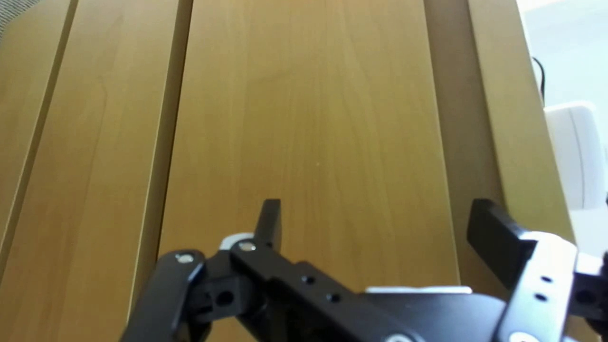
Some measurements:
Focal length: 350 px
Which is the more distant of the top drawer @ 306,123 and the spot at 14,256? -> The spot at 14,256
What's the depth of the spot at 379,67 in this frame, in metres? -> Around 0.210 metres
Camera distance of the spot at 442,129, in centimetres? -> Around 18.1 centimetres
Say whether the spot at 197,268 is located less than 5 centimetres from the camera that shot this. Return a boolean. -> False
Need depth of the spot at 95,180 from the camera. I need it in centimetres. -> Around 32.3 centimetres
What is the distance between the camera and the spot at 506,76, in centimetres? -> Around 17.2 centimetres
